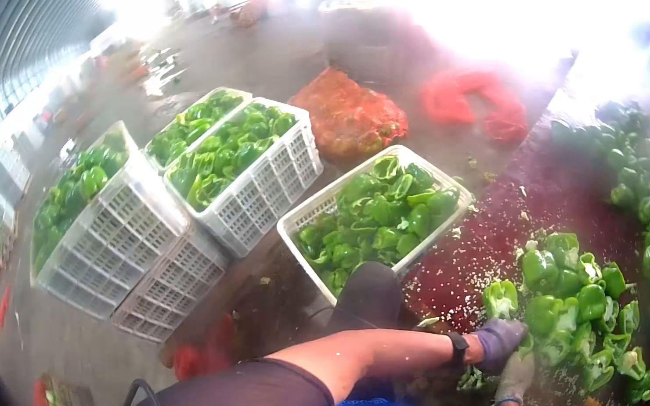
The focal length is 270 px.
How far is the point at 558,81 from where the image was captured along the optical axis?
4.214 ft

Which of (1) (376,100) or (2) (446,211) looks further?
(1) (376,100)

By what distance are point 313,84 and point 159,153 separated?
3.024 feet

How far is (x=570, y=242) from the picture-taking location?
1.432ft

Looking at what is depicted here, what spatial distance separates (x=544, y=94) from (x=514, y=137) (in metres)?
0.522

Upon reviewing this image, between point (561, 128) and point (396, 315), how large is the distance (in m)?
0.886

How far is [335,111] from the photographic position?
1189 mm

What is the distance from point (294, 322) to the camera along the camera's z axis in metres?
0.910

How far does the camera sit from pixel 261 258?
37.27 inches

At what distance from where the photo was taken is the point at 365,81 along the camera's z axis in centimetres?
167.6

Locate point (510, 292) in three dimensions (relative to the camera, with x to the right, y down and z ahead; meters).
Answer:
(0.371, 0.196, 0.439)

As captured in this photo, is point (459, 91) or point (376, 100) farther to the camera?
point (459, 91)

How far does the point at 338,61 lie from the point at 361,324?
173.4cm

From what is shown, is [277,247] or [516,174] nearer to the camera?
[516,174]

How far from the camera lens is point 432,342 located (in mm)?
334

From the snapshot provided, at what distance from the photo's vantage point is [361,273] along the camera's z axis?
478 millimetres

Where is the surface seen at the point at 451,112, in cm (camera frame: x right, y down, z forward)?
(71.4, -51.5, 135.3)

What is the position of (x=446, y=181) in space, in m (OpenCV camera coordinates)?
(0.384, -0.065, 0.793)

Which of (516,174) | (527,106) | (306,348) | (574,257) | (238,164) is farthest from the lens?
(527,106)

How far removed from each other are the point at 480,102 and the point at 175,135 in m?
1.572

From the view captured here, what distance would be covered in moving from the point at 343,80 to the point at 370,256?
101.0cm

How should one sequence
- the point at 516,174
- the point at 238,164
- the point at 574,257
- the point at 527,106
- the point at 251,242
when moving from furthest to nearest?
the point at 527,106 > the point at 251,242 > the point at 238,164 > the point at 516,174 > the point at 574,257

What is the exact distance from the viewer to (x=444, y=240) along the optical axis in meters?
0.587
